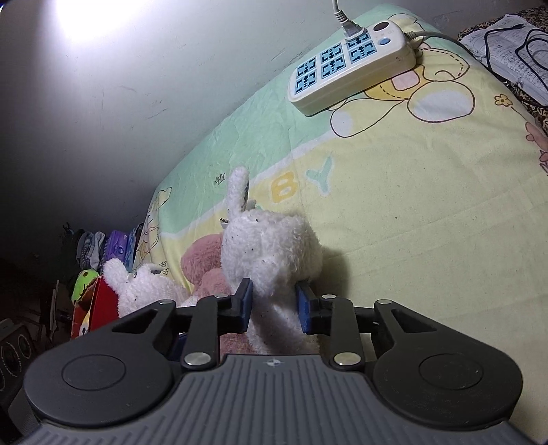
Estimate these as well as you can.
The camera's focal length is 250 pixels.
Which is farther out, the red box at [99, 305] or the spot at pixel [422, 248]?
red box at [99, 305]
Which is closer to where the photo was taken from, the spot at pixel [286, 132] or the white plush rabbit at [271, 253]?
white plush rabbit at [271, 253]
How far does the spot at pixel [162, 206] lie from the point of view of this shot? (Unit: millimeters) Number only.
545
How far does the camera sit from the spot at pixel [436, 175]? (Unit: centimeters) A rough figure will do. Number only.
16
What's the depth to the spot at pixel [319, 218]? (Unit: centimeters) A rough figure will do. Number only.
22
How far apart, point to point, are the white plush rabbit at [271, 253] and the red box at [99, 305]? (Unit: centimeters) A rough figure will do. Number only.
22
